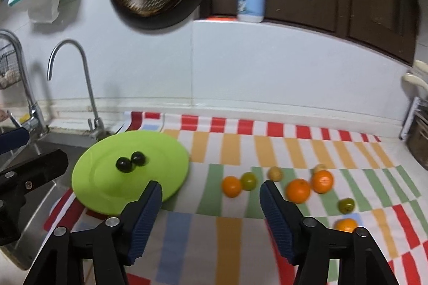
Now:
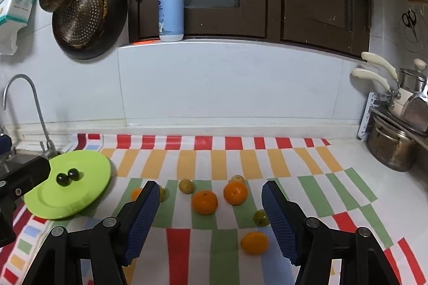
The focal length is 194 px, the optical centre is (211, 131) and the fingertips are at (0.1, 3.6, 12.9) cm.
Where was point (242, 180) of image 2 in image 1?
[325, 169]
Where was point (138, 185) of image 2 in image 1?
[221, 173]
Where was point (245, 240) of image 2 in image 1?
[336, 227]
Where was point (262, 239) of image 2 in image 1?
[353, 226]
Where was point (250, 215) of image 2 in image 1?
[334, 203]
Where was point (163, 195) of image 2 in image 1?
[248, 183]
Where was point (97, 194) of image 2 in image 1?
[178, 182]
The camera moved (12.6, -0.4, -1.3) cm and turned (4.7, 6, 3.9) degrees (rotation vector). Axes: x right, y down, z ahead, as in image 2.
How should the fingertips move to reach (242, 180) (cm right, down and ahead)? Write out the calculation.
In image 1: (325, 169)
Lens distortion: too large to triangulate
Estimated depth: about 33.3 cm
Right of the camera: about 5.5 cm
Down from the camera: about 8.5 cm
Offset = (right, down, depth) - fingertips = (5.5, 8.5, 33.3) - (0.1, 3.6, 12.9) = (5.4, 4.9, 20.4) cm
If I closed now, would that point be between the fingertips? no
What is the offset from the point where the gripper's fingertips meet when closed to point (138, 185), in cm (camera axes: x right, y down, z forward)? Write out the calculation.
In image 1: (221, 173)
Lens distortion: too large to triangulate
Estimated depth: about 34.2 cm
Right of the camera: about -13.8 cm
Down from the camera: about 10.3 cm
Offset = (right, down, depth) - fingertips = (-13.8, 10.3, 34.2) - (0.1, 3.6, 12.9) = (-13.9, 6.7, 21.3) cm
If I closed now, would that point be between the fingertips? no
